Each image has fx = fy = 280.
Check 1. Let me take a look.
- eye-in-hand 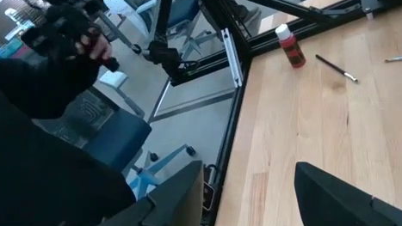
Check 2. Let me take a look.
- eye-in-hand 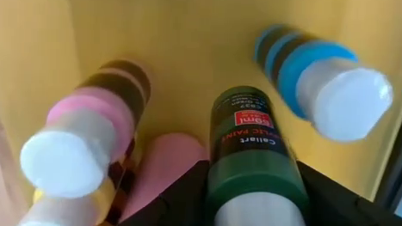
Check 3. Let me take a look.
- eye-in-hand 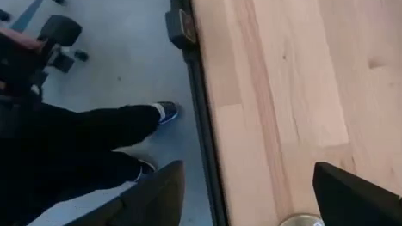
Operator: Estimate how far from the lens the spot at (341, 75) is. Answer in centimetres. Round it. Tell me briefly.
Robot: Approximately 39 centimeters.
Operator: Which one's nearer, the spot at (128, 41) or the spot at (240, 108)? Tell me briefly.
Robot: The spot at (240, 108).
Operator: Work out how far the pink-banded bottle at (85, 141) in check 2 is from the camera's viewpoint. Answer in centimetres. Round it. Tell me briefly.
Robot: Around 10 centimeters.
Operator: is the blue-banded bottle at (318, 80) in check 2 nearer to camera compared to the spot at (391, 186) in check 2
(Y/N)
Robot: Y
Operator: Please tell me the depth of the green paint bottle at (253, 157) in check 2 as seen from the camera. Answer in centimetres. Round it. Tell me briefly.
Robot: Roughly 8 centimeters.
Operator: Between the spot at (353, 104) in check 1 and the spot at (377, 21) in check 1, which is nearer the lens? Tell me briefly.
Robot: The spot at (353, 104) in check 1 is nearer the lens.
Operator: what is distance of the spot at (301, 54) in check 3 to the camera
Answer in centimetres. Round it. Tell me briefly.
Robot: About 41 centimeters from the camera.
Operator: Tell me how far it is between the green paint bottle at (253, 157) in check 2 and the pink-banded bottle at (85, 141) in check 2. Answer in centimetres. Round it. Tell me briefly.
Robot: Roughly 6 centimeters.
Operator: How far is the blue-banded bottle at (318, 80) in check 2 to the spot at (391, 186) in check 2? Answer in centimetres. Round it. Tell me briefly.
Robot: It's about 18 centimeters.
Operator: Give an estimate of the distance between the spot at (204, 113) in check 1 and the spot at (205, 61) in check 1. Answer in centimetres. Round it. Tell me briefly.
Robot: My estimate is 143 centimeters.
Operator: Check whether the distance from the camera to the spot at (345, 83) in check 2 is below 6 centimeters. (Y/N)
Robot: N
